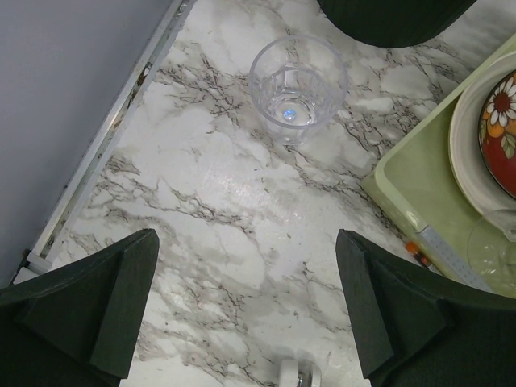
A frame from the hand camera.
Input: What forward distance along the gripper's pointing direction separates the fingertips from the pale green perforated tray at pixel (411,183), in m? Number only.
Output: 0.151
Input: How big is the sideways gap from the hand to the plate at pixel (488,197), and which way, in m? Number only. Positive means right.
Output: 0.242
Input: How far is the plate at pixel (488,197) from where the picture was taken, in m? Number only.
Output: 0.323
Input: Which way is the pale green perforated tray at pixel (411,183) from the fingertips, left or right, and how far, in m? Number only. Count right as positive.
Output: 0.172
